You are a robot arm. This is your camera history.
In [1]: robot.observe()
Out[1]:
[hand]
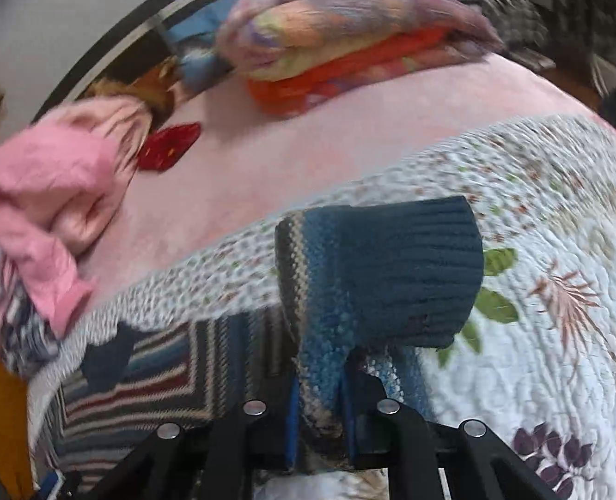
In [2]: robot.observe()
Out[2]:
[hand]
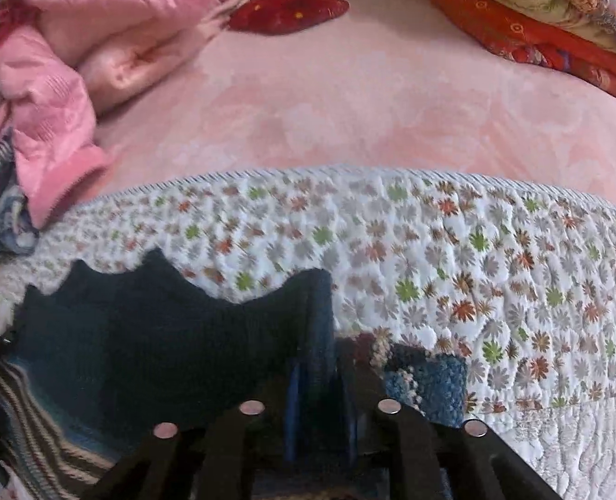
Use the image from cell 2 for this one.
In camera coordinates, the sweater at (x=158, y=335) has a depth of one hundred fifty-one millimetres.
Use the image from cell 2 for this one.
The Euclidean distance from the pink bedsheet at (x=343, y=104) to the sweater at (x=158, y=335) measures two hundred forty millimetres.
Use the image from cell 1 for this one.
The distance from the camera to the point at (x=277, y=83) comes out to four hundred seventy-three millimetres.
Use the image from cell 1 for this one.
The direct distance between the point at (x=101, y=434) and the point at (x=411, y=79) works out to seven hundred ninety-one millimetres.
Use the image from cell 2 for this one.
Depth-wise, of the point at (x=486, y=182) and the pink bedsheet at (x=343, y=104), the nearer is the point at (x=486, y=182).
